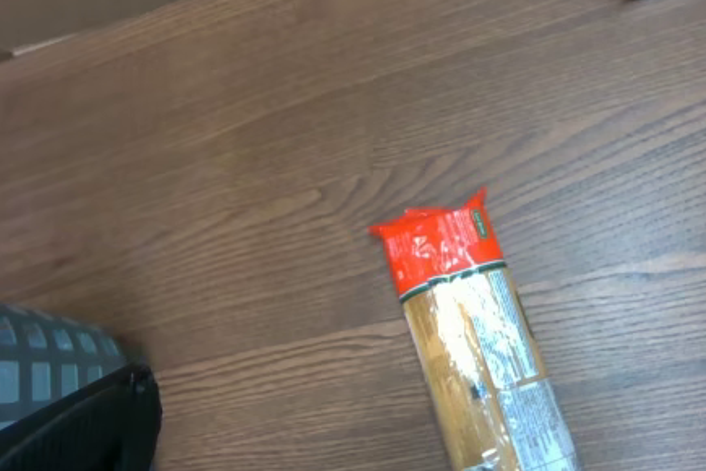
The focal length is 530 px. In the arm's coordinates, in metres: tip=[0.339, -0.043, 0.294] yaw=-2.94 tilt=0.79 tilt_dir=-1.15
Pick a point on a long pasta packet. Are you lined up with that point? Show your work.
Long pasta packet: pixel (502, 424)
Going straight down, the gripper lands at: (511, 382)
Error right in the image ≈ -0.006 m
Error up in the image ≈ -0.026 m
Image right, in the arm's axes = (cos(yaw), sin(yaw)) = (cos(-2.94), sin(-2.94)) = (-0.980, -0.200)
Image up, in the arm's axes = (-sin(yaw), cos(yaw)) = (0.200, -0.980)
Move = error right × image right + error up × image up = -0.006 × (-0.980, -0.200) + (-0.026) × (0.200, -0.980) = (0.001, 0.027) m
Target = tip + move = (0.339, -0.043) + (0.001, 0.027) = (0.340, -0.016) m
Length of the move = √(0.001² + 0.027²) = 0.027 m
Lined up (within 0.02 m)? 0.027 ≥ 0.02, so no
